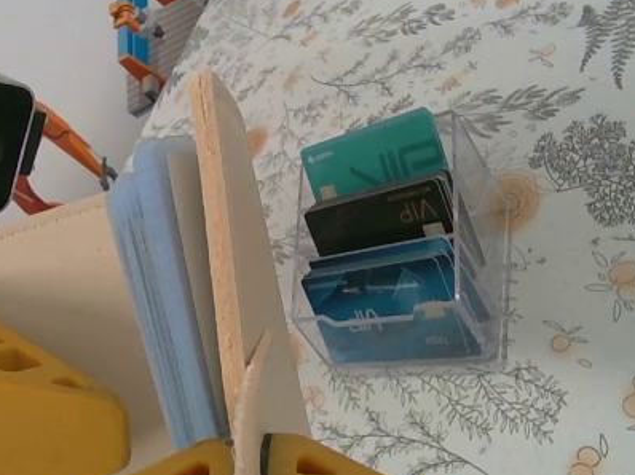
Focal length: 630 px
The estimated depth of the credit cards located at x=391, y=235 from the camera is 33.6 cm.
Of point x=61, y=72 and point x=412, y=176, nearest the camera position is point x=412, y=176.
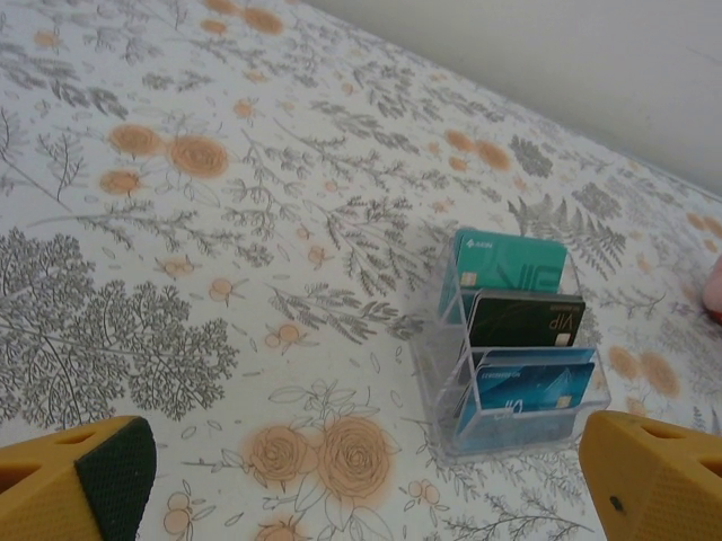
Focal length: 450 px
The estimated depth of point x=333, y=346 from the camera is 26.9 cm.
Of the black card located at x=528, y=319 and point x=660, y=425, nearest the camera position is point x=660, y=425.
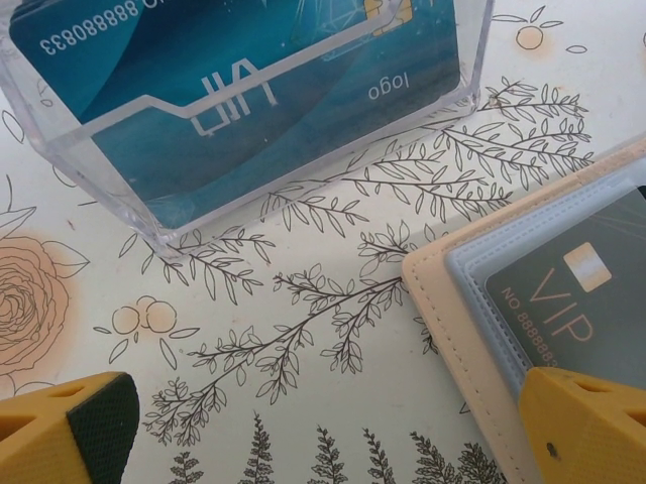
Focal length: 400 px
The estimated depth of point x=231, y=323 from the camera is 11.5 cm.
